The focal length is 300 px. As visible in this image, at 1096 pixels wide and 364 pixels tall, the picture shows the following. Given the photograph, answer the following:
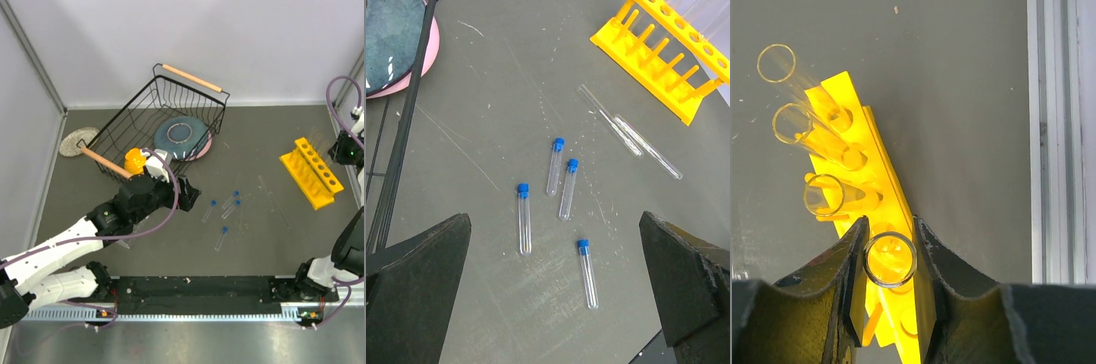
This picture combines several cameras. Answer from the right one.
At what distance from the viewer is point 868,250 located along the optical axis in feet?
0.399

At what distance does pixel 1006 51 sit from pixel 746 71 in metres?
0.291

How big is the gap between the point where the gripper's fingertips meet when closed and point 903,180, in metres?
0.164

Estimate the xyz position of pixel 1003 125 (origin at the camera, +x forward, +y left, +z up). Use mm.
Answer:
(313, -93, 59)

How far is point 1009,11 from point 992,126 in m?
0.129

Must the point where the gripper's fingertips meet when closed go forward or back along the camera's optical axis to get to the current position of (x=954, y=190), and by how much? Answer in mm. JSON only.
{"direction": "forward", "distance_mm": 159}

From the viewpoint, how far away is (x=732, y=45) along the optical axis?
33.5 centimetres

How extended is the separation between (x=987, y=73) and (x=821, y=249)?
256 mm

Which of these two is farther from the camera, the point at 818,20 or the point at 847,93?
the point at 818,20

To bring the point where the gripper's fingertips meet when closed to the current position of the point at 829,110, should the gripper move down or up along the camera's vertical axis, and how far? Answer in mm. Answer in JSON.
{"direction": "up", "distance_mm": 75}

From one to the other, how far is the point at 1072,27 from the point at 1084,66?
5.2 cm

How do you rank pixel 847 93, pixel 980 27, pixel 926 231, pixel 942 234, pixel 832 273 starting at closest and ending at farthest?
pixel 832 273 < pixel 926 231 < pixel 847 93 < pixel 942 234 < pixel 980 27

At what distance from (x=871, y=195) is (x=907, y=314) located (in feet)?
0.288

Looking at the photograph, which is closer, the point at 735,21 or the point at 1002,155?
the point at 1002,155

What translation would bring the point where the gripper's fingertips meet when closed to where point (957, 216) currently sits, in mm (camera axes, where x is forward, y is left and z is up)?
(157, -55, -14)

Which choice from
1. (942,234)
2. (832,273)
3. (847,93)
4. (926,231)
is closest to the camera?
(832,273)

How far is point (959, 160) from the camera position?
31.1cm

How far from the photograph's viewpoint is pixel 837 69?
32.6 centimetres

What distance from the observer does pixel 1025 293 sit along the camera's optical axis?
0.034 m

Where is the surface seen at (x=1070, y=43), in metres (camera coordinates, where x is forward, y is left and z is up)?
(0.356, -0.184, 0.162)

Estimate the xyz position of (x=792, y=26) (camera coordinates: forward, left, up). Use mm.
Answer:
(334, 140, 178)

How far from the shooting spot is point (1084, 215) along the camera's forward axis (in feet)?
1.110

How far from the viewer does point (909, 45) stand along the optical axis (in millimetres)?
326

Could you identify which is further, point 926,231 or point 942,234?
point 942,234

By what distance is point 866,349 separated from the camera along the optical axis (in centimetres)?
29.5

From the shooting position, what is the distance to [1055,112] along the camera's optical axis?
1.099 ft

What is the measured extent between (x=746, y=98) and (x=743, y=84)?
0.056 feet
